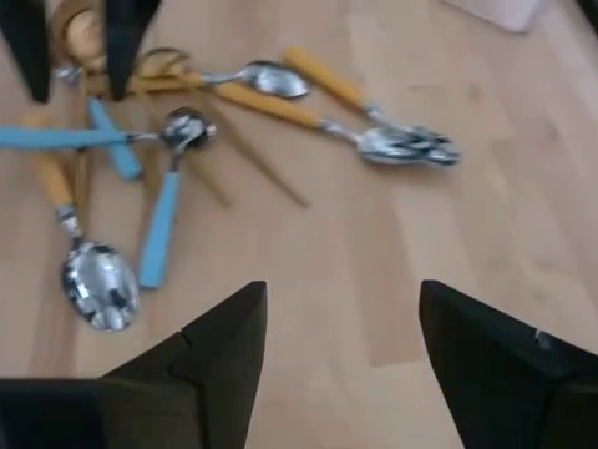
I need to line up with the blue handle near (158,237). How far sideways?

112 millimeters left.

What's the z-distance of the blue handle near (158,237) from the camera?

278 millimeters.

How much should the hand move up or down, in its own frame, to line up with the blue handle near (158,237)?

50 millimeters down.

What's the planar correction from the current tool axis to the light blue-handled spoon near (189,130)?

103 millimeters left, 14 millimeters up.

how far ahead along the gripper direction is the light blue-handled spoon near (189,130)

233 millimeters.

